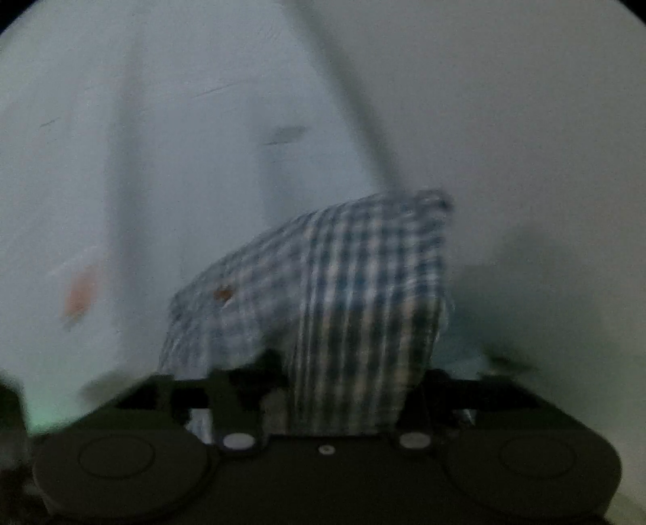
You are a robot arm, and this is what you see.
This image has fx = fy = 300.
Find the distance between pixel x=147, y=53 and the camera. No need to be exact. Around 23 centimetres.
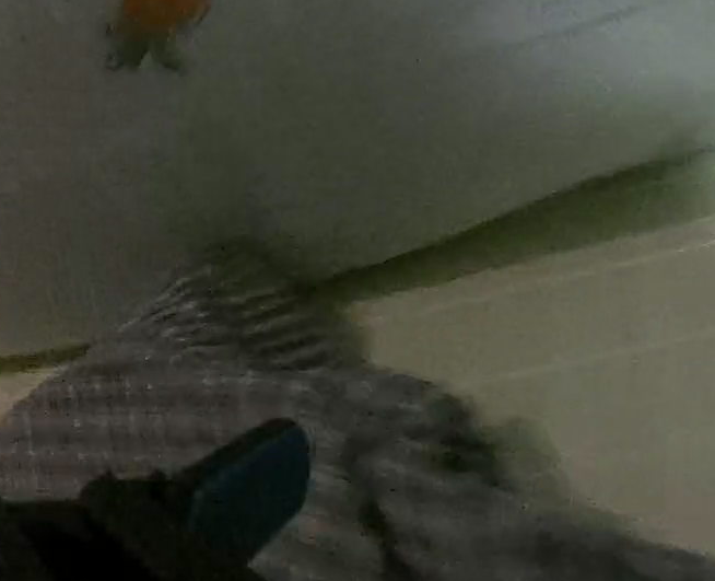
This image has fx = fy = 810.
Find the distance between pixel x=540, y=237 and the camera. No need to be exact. Around 35 centimetres.
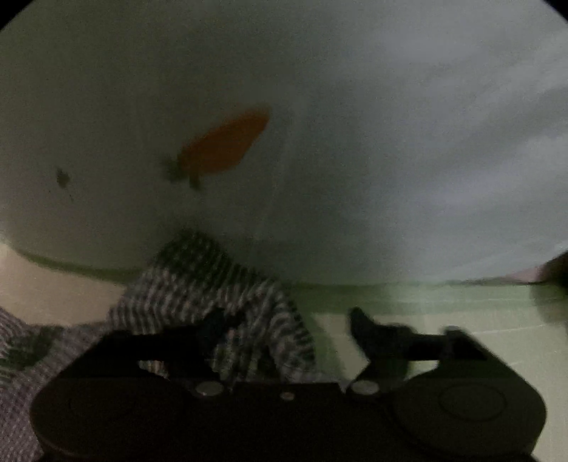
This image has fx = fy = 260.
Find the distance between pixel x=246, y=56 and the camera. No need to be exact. Around 8 centimetres.
